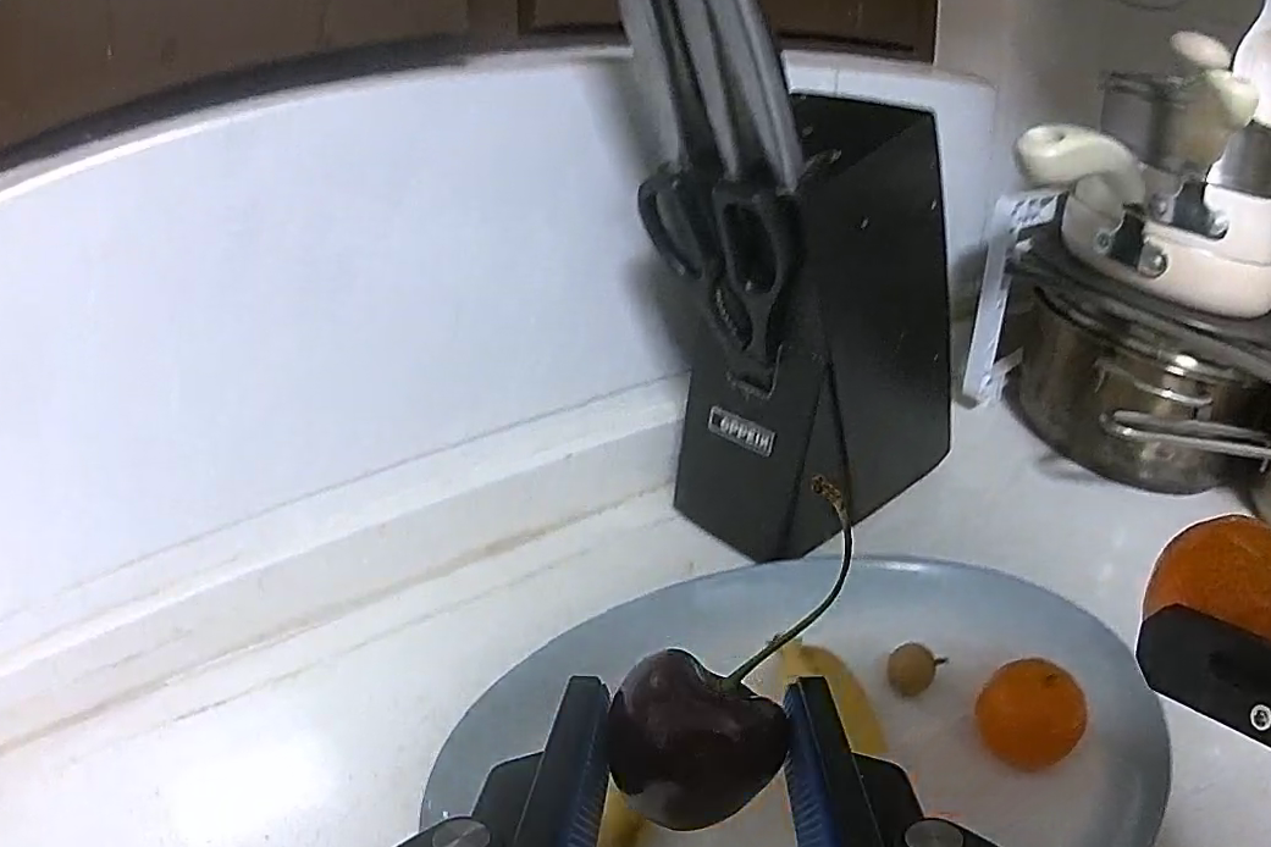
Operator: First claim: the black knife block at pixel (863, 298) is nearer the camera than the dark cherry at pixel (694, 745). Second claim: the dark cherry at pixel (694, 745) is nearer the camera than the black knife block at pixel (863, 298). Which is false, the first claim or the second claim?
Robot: The first claim
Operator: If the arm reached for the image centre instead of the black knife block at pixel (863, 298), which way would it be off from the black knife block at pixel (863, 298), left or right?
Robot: Left
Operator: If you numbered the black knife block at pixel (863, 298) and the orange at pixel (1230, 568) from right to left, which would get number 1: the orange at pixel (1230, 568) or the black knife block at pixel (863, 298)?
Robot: The orange
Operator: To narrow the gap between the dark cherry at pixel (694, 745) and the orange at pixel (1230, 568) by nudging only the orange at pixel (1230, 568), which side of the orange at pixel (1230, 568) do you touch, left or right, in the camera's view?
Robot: Right
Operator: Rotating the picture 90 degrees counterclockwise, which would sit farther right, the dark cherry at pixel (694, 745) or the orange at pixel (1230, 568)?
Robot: The dark cherry
